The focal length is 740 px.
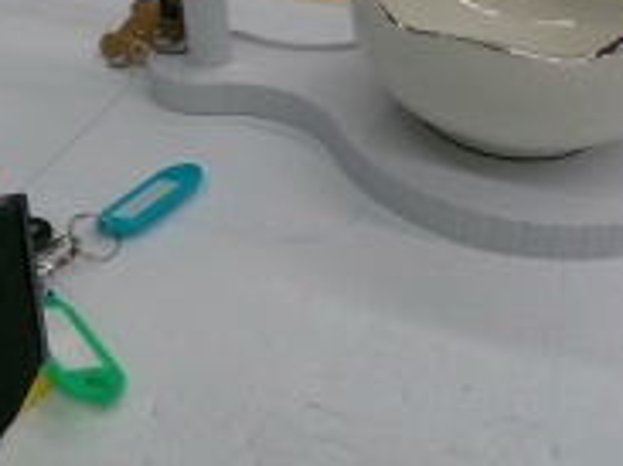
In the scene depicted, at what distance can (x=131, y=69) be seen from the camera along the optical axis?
1.179ft

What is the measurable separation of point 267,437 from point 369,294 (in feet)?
0.20

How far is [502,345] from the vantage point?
226 millimetres

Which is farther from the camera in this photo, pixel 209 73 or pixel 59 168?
pixel 209 73

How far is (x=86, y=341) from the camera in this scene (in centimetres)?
21.9

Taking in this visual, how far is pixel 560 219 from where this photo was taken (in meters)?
0.25

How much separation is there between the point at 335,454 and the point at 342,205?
105 millimetres

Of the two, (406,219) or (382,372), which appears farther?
(406,219)

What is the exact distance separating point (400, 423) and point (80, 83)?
0.764ft

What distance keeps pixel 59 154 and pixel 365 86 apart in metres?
0.13

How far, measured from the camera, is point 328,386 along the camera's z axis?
21.4 centimetres

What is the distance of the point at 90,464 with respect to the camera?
0.635ft

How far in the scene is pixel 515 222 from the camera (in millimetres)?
252

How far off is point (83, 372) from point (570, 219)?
0.16m

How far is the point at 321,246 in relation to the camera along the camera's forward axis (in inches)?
10.23

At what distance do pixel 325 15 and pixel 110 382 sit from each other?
0.27 meters

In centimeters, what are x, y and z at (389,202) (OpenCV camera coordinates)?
(2.9, -1.1, 27.3)

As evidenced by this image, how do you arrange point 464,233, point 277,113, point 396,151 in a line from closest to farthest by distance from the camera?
point 464,233 → point 396,151 → point 277,113

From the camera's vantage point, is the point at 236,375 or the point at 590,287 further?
the point at 590,287

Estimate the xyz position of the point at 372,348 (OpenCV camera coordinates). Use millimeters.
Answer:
(18, 34, 224)

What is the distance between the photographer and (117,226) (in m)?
0.26

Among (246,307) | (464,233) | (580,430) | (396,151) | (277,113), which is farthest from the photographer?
(277,113)

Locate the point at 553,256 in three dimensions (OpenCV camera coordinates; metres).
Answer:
(0.083, 0.008, 0.255)
